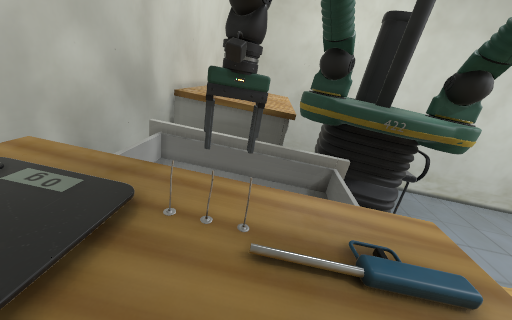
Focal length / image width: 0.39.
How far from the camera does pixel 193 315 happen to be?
0.137 metres

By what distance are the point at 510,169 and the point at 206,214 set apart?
150.15 inches

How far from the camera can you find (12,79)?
15.45 inches

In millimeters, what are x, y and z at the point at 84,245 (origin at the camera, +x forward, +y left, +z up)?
(169, 138, -69)

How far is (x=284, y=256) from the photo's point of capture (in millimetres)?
182

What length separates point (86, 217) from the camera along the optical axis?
172 millimetres

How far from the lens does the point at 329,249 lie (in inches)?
8.52

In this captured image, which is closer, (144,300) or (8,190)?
(144,300)

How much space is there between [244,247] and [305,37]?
247.1cm

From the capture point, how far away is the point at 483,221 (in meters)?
2.360

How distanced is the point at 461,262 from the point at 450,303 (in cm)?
9.1

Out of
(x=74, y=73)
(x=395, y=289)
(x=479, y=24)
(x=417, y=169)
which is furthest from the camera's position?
(x=417, y=169)

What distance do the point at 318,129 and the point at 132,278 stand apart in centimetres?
256.4

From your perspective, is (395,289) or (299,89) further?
(299,89)

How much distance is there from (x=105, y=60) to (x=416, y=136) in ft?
3.007

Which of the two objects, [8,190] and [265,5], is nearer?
[8,190]

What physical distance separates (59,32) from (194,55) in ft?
2.617

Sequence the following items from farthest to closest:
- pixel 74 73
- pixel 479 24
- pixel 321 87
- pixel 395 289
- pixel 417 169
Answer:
pixel 417 169, pixel 479 24, pixel 321 87, pixel 74 73, pixel 395 289

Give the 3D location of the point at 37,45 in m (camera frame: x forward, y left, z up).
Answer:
(0.421, 0.437, 0.229)

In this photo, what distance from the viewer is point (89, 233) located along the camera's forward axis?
16.3 cm

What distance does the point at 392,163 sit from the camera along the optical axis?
0.734 metres

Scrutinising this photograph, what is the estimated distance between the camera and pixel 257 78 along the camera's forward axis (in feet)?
1.227

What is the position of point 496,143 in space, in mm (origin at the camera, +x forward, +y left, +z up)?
(2398, -2741, 188)
